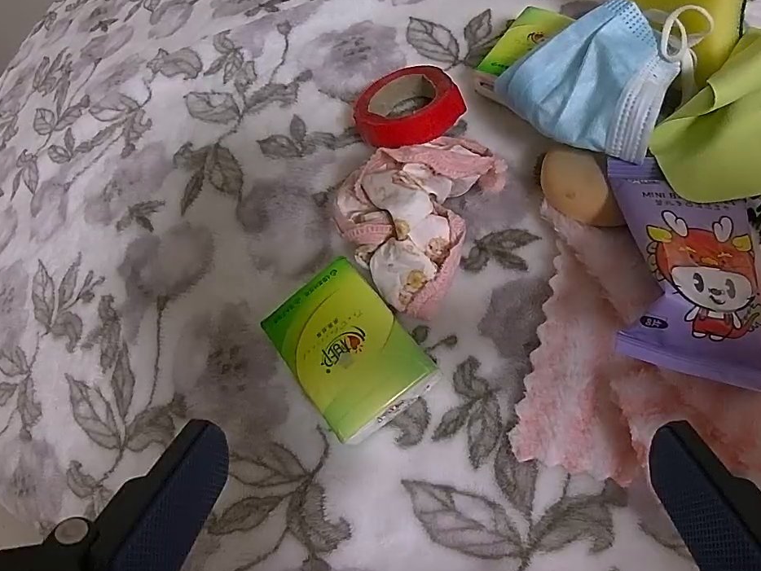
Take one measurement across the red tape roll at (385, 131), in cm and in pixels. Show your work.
Real size ≈ 5.2 cm
Edge pixels: (358, 130), (456, 85)
Size in pixels = sqrt((456 - 358)^2 + (130 - 85)^2) = 108 px
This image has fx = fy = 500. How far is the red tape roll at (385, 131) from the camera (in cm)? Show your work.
Depth = focal length * real size / size in pixels = 500 * 5.2 / 108 = 24.1 cm
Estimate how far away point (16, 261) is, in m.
0.269
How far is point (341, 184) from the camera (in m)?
0.246
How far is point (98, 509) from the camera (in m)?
0.199
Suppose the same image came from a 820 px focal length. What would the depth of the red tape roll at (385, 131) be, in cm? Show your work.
Depth = focal length * real size / size in pixels = 820 * 5.2 / 108 = 39.5 cm
